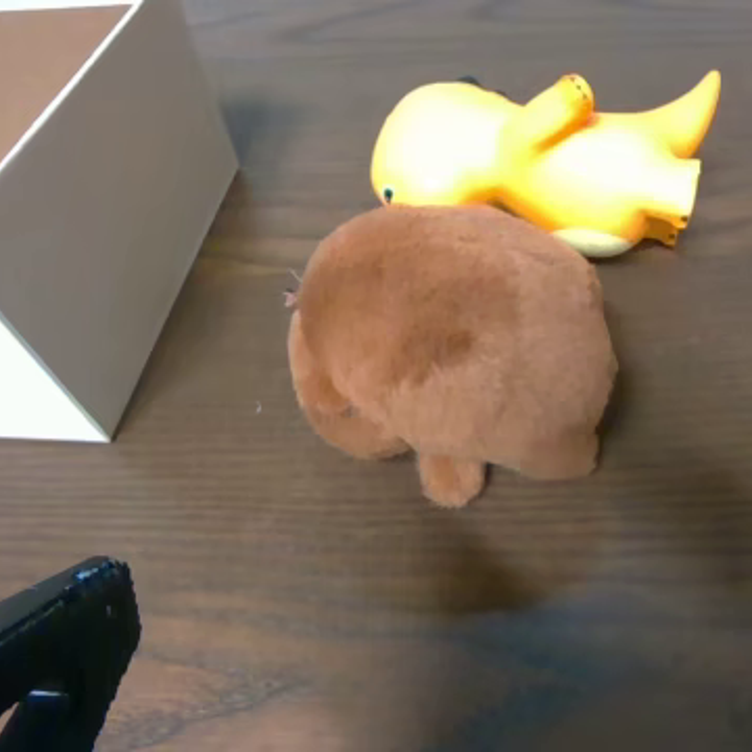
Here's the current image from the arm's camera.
> To drag the yellow toy away from the centre of the photo, which way should it be pulled, left or right?
right
> Swinging the camera to the left, is the yellow toy lost from view earlier or later than the middle of the current shot?
earlier
